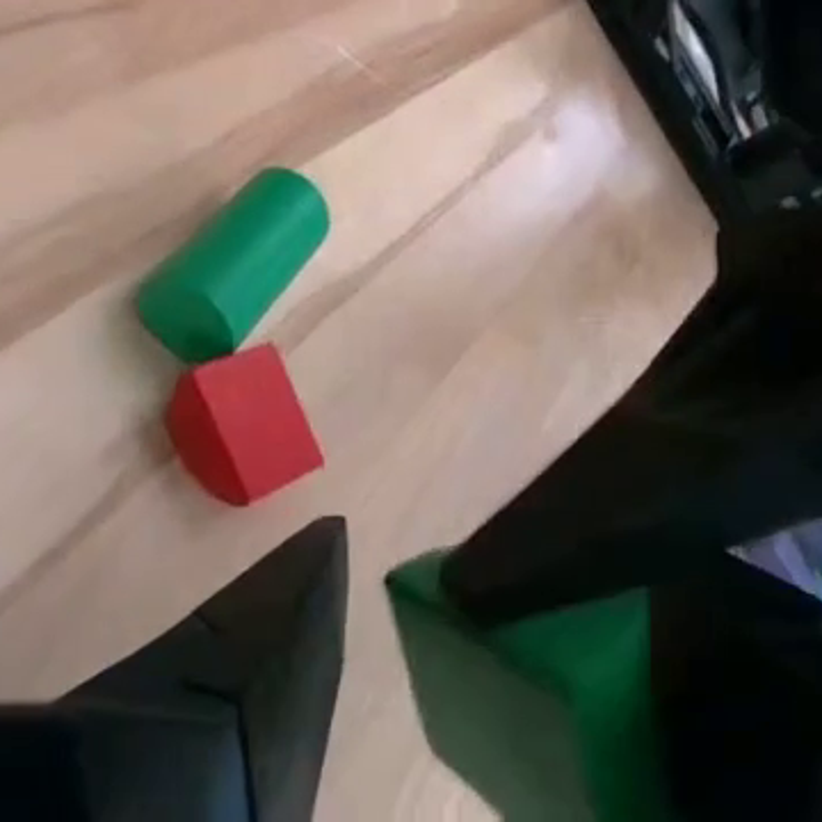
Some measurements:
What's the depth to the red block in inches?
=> 7.7 in.
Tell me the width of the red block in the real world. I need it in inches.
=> 1.4 in.
